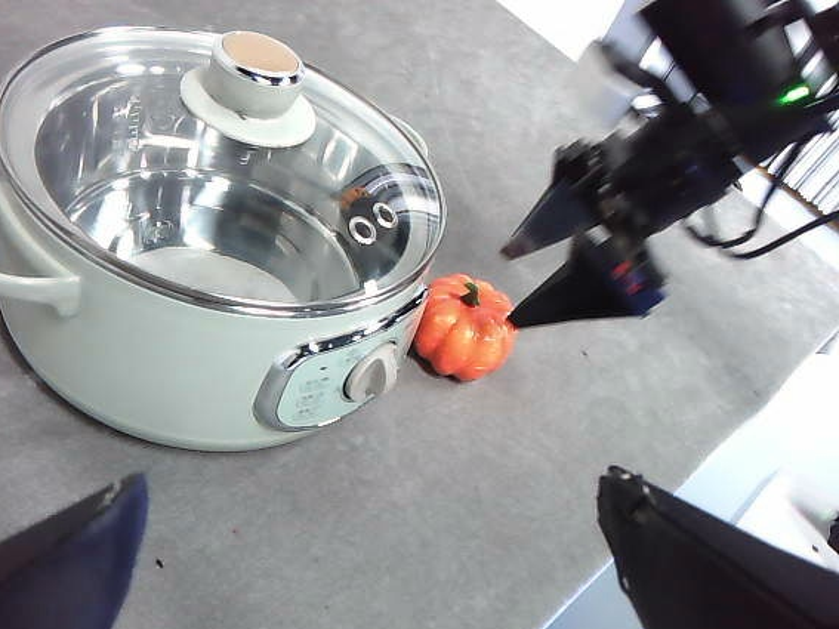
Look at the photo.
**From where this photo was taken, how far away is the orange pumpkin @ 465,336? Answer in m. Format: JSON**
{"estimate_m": 0.488}

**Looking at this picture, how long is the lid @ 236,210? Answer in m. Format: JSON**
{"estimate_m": 0.244}

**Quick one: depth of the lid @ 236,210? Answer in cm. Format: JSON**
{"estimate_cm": 49.2}

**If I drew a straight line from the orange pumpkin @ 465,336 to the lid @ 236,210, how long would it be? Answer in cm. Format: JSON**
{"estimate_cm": 19.1}

